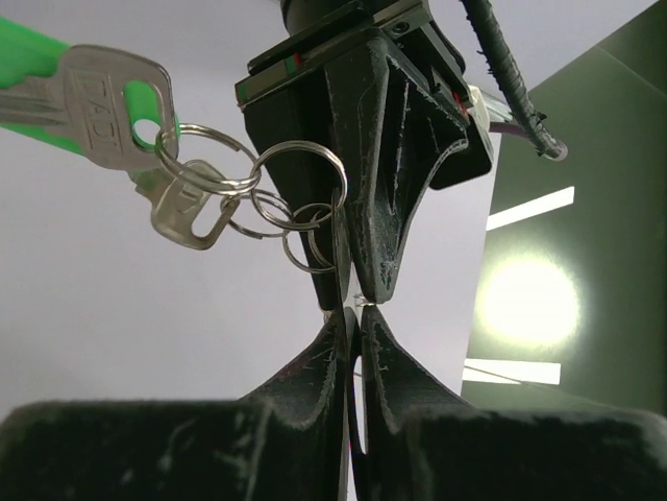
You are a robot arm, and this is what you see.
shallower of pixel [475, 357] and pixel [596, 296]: Pixel [475, 357].
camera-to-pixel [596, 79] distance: 1.49m.
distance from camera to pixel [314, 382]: 0.09m.
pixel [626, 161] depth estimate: 1.47m.
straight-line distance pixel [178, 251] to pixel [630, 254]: 1.38m.
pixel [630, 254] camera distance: 1.39m.
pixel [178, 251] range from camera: 0.72m.
